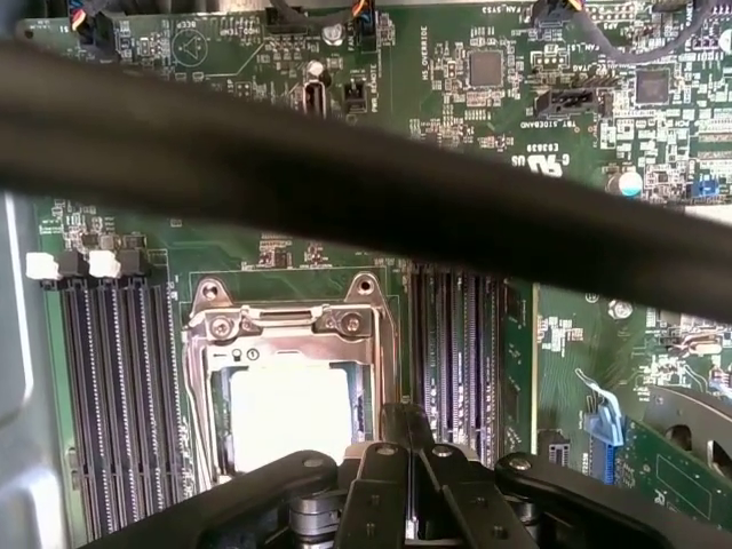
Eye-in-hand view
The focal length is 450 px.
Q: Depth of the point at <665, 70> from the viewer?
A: 15.3 centimetres
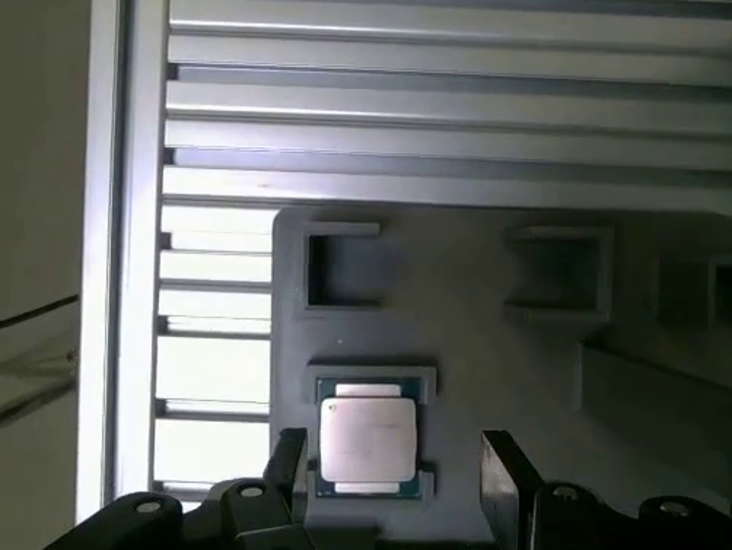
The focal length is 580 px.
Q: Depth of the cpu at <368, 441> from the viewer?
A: 25.3 centimetres
